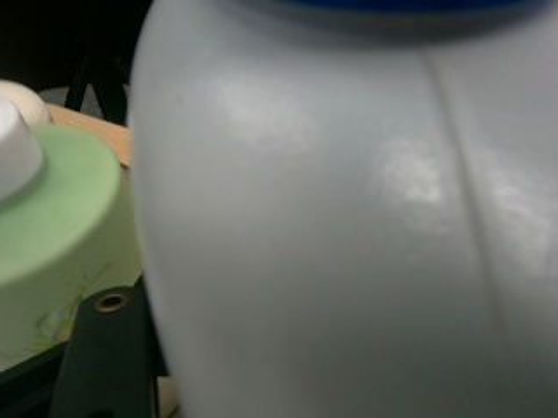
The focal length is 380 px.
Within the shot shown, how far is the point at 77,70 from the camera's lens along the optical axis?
52.76 inches

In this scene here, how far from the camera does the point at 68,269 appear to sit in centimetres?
12.0

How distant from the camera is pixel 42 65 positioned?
1.31 metres

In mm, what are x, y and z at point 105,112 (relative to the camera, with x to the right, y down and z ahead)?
(-648, -362, 1412)

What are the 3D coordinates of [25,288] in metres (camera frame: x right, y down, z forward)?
(-0.077, 0.024, 0.114)

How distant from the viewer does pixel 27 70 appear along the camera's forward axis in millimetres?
1287

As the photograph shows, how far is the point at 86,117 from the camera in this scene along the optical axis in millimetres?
500

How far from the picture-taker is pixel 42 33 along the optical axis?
1.26 metres

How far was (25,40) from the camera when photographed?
1240mm

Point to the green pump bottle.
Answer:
(16, 235)

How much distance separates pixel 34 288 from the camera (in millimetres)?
116

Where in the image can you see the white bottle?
(398, 209)
